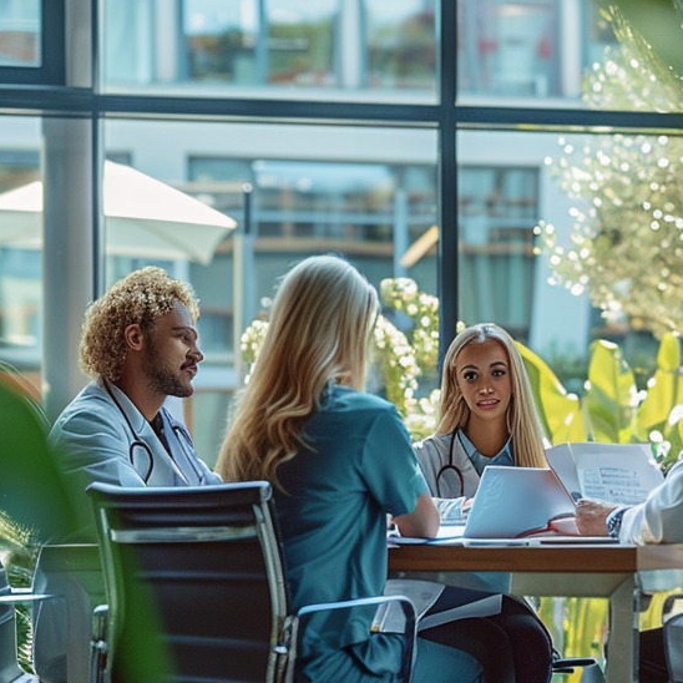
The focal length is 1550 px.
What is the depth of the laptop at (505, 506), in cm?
317.6
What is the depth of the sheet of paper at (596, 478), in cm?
341.0
